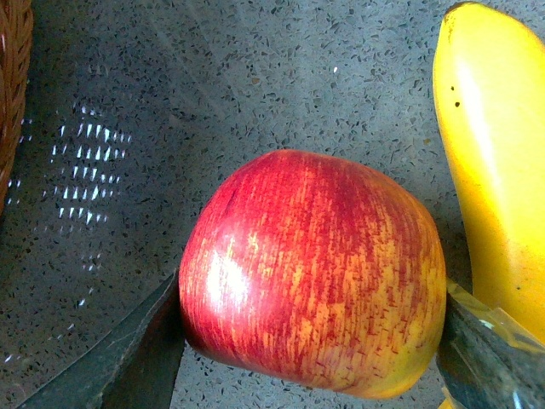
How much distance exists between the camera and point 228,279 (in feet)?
0.235

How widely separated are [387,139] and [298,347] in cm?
10.3

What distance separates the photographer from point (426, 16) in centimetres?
14.3

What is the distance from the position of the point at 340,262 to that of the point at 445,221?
92 millimetres

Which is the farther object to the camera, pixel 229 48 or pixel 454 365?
pixel 229 48

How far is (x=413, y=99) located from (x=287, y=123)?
54 mm

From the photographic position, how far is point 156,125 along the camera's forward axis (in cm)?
15.3

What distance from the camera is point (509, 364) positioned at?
6.3 cm

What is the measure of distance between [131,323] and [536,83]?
5.36 inches

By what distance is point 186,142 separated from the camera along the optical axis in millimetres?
151

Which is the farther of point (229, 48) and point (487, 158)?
point (229, 48)

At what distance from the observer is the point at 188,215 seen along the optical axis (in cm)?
14.9

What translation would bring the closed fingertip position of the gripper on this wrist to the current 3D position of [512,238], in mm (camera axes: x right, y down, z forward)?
(67, -12, 5)

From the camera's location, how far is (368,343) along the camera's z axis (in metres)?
0.067

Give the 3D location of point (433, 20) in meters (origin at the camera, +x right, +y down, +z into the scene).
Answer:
(0.068, -0.080, 0.142)

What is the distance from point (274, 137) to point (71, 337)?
0.420ft

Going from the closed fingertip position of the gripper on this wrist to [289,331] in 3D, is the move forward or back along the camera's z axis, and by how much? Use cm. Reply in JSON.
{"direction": "back", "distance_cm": 3.5}

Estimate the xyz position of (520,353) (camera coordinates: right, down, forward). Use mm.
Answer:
(49, 29, 66)

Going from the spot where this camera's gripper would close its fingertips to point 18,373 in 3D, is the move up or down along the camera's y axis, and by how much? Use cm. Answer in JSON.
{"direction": "down", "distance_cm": 5.4}

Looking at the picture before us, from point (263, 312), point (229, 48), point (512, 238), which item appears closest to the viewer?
point (263, 312)

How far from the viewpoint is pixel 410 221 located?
3.00 inches

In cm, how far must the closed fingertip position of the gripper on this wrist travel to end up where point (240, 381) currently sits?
7.1

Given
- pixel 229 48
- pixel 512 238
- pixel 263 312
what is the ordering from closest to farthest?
pixel 263 312
pixel 512 238
pixel 229 48

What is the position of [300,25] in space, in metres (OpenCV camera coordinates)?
(0.012, -0.080, 0.147)

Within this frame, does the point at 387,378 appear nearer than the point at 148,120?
Yes

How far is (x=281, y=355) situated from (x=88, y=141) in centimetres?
13.7

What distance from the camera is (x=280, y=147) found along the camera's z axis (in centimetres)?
14.6
